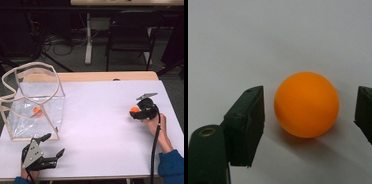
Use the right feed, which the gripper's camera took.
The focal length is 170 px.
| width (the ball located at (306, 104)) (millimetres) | 39 |
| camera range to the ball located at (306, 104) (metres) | 0.099 |
